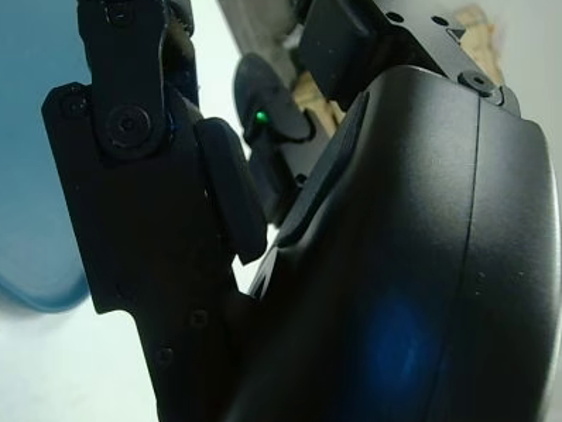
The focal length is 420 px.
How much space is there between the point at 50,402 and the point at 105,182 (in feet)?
0.65

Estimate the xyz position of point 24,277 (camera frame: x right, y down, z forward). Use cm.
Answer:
(-13.1, 3.4, 21.5)

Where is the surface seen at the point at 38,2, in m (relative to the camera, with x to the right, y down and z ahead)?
(-0.156, -0.134, 0.251)

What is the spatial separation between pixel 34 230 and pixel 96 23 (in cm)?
19.0

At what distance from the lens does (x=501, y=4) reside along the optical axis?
307.4 cm

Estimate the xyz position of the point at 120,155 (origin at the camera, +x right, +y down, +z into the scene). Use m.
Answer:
(-0.027, -0.009, 0.070)

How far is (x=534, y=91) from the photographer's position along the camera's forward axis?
3.19m

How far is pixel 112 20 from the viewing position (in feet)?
0.23

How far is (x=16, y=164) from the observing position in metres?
0.22

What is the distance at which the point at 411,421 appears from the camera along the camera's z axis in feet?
0.18

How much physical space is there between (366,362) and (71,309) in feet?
0.74

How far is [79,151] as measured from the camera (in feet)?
0.23

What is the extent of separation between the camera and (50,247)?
9.05 inches

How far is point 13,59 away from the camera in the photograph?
0.750 feet

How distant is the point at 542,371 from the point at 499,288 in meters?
0.01

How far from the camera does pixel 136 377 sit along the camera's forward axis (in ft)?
0.89

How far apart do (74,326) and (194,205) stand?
20.3 centimetres
